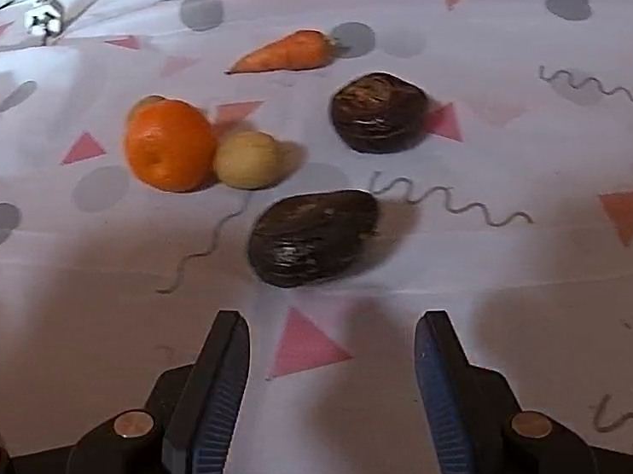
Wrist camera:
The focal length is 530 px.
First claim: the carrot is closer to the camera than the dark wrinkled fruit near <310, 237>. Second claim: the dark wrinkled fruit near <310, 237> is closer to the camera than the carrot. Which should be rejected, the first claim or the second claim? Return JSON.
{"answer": "the first claim"}

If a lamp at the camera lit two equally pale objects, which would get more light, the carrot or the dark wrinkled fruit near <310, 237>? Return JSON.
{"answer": "the dark wrinkled fruit"}

